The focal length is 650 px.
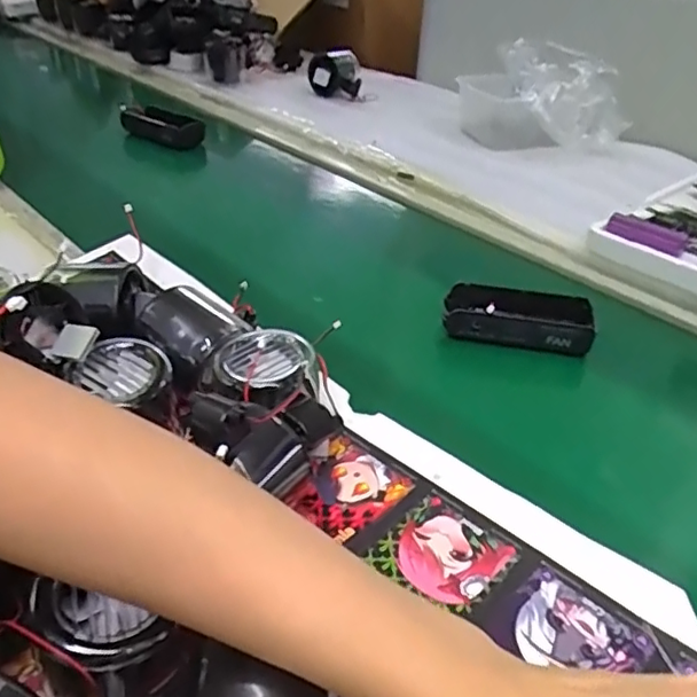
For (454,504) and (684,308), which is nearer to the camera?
(454,504)

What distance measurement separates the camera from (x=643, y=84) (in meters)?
1.154

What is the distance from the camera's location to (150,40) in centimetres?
97.2

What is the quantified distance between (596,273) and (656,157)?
248 millimetres

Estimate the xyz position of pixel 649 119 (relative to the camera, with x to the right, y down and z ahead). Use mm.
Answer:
(559, -425, 1214)

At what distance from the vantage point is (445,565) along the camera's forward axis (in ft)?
1.026

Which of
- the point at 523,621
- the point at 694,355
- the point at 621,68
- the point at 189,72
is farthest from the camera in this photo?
the point at 621,68

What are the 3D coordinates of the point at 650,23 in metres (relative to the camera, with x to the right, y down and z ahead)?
(0.498, -0.536, 1.078)

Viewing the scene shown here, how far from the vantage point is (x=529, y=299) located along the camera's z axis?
0.493 meters

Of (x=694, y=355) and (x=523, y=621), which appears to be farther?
(x=694, y=355)

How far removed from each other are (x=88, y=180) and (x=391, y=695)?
0.700 m

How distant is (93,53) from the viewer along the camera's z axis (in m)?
1.174

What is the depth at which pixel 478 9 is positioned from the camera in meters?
0.934

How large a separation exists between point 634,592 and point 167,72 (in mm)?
973

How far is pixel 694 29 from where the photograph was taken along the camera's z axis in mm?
1109

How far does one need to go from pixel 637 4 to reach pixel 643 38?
0.205ft

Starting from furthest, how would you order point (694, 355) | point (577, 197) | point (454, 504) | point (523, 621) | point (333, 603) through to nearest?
1. point (577, 197)
2. point (694, 355)
3. point (454, 504)
4. point (523, 621)
5. point (333, 603)

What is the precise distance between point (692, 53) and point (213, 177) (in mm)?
889

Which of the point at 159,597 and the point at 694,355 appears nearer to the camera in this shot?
the point at 159,597

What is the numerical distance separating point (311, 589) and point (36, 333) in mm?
231

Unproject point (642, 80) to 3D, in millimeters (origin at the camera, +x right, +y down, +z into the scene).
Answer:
(518, -471, 1150)

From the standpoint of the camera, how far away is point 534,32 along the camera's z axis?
101.3cm

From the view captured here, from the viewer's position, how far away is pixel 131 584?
7.64 inches
